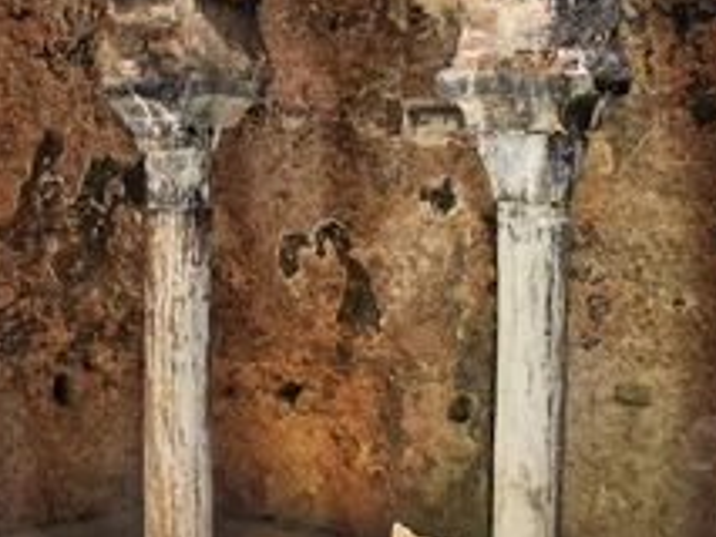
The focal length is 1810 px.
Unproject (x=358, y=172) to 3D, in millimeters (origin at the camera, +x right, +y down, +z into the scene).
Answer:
(-2, -476, 8971)

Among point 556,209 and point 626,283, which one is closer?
point 556,209

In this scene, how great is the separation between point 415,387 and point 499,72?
2.90 meters

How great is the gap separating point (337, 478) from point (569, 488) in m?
1.31

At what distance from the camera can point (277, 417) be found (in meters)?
9.44

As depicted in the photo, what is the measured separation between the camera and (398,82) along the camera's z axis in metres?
8.77

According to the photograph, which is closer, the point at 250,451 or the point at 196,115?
the point at 196,115

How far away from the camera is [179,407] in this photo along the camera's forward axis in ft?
23.8

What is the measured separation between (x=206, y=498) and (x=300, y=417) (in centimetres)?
205

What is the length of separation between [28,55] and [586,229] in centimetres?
284

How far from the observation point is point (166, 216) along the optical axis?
720cm

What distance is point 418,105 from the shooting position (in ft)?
28.5

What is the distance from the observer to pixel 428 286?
8804 millimetres

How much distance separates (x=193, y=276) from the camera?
7.24 metres

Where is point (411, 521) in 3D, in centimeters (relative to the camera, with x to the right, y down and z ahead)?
(26, 124, 905)

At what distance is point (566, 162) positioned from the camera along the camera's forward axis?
6.43 meters

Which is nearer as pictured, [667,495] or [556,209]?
[556,209]

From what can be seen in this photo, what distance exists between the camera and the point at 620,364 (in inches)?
326

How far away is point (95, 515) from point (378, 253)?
2043mm

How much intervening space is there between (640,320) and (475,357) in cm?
88

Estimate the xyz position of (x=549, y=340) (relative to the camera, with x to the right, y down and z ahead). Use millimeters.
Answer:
(667, 249, 6445)
